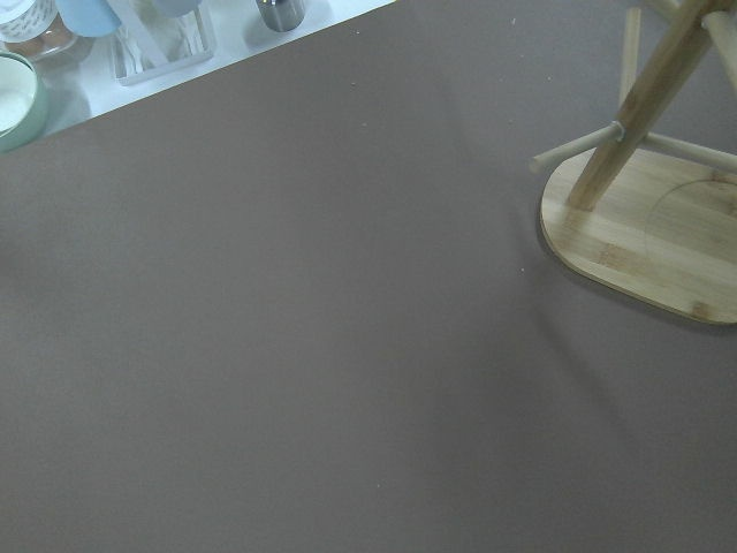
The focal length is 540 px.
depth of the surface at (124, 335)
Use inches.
approx. 19.7 in
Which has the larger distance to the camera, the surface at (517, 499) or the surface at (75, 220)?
the surface at (75, 220)
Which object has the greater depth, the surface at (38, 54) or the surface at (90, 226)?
the surface at (38, 54)
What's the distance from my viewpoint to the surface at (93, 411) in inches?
approx. 19.0 in
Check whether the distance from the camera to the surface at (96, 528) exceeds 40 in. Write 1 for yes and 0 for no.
0
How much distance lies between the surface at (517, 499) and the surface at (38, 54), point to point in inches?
approx. 30.5 in
